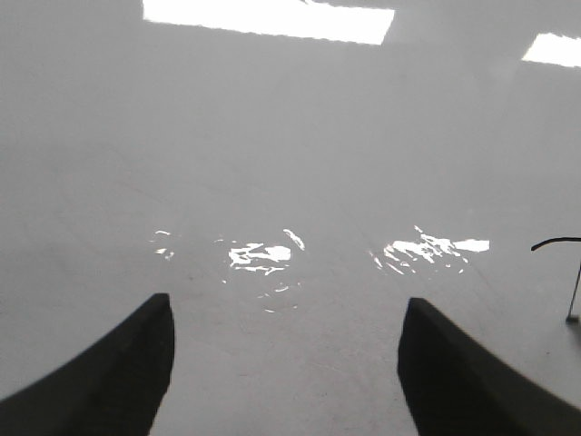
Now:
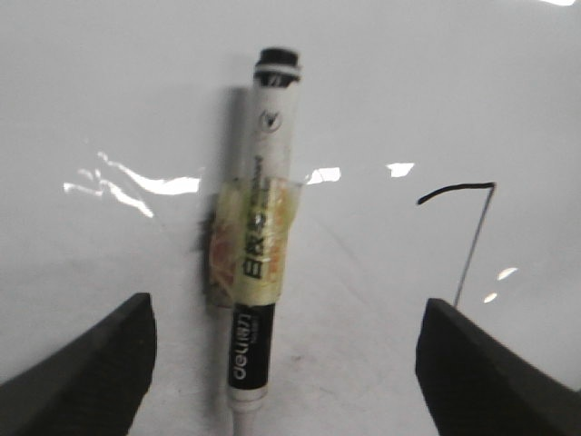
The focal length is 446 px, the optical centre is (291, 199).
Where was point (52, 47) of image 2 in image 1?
[333, 158]
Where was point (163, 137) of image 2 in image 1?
[381, 205]
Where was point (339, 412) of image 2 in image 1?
hidden
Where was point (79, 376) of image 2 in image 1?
on the gripper
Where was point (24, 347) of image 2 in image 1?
[310, 319]
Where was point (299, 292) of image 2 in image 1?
[456, 307]
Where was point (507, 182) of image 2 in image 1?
out of view
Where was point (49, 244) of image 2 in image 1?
[325, 262]
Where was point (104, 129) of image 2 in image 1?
[353, 200]
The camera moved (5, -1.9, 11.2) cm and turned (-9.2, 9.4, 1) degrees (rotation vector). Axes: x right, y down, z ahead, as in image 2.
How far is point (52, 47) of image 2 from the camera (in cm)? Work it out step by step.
Same point in image 1: (333, 158)
Lens distortion: small
With the camera's turn undone = (333, 158) rotated by (9.2, -9.4, -1) degrees = (258, 84)
Disparity in x = 258 - 52 = 206 px
Pixels from centre = 258 - 291 = -33 px
Depth = (focal length * move right - pixels from centre * move ahead) / disparity = (446 * 5 - (-33) * 11.2) / 206 = (2230 - (-369.6)) / 206 = 2599.6 / 206 = 12.6 cm
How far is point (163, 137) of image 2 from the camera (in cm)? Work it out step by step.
Same point in image 1: (381, 205)
Lens distortion: small
With the camera's turn undone = (381, 205) rotated by (9.2, -9.4, -1) degrees = (307, 132)
Disparity in x = 307 - 163 = 144 px
Pixels from centre = 307 - 291 = 16 px
Depth = (focal length * move right - pixels from centre * move ahead) / disparity = (446 * 5 - 16 * 11.2) / 144 = (2230 - 179.2) / 144 = 2050.8 / 144 = 14.2 cm
